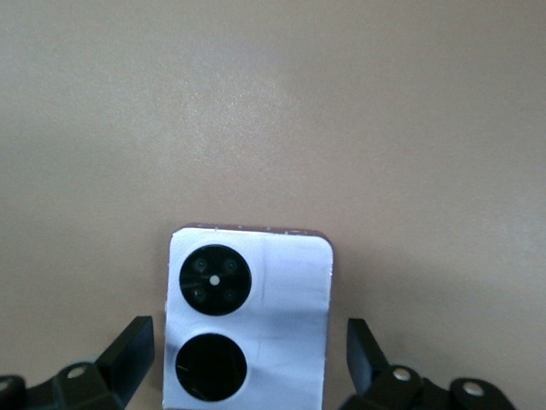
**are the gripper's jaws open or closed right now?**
they're open, with a wide gap between them.

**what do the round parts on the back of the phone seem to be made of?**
dark, shiny glass

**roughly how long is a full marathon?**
about 42 kilometres

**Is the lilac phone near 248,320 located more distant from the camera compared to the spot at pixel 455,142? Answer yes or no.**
No.

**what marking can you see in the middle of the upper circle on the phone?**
there's a small pale dot in the middle of it.

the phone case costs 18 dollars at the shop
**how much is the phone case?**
18 dollars

